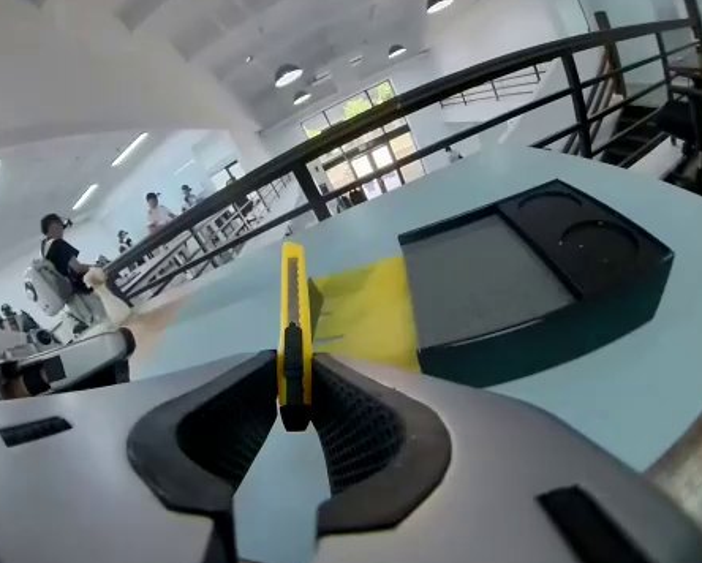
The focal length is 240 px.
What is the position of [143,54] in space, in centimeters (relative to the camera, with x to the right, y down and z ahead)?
(-247.9, -279.0, 137.4)

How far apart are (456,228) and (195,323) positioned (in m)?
0.634

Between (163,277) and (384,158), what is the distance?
630.5 cm

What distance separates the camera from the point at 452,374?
0.690 ft

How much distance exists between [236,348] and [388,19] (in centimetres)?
663.0

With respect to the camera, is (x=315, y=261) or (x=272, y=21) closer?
(x=315, y=261)

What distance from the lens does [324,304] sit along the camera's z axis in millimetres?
406

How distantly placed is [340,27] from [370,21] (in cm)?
73.9

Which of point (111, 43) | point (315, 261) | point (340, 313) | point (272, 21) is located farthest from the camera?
point (272, 21)

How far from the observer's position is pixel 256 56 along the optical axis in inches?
123.66

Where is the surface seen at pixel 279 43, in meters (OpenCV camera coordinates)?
(-1.159, -4.616, 3.088)

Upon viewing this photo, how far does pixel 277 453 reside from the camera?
23.5cm

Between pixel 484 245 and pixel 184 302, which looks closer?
pixel 484 245

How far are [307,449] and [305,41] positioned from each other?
235.44 inches

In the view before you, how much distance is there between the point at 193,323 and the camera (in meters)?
0.563

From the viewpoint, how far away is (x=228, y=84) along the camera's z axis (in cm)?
354.3

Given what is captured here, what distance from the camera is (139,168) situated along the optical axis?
347.3 cm

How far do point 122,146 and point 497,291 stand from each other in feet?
18.705

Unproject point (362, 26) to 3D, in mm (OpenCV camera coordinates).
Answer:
(624, -5373, 3450)

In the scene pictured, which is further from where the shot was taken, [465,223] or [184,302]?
[184,302]

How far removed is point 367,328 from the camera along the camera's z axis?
1.103 ft

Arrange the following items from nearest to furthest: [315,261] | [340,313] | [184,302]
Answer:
[340,313] < [315,261] < [184,302]

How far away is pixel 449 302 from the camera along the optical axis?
226mm
